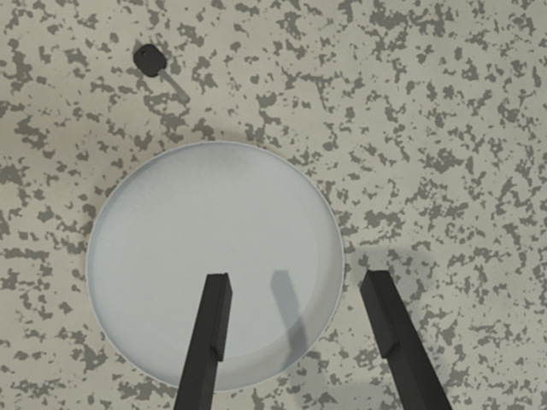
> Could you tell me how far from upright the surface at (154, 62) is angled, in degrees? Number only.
90
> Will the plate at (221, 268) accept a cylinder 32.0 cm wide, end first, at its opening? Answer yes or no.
no
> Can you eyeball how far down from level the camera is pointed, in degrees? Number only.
84
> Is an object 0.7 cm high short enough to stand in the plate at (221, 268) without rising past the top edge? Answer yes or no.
yes
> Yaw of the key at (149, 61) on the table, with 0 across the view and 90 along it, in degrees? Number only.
47
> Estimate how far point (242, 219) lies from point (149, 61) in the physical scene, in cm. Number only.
15.9
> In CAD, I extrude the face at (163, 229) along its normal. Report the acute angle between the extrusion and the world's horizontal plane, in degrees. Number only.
90
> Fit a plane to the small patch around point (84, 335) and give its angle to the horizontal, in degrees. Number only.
0
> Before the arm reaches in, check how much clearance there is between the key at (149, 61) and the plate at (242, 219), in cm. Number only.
4.5
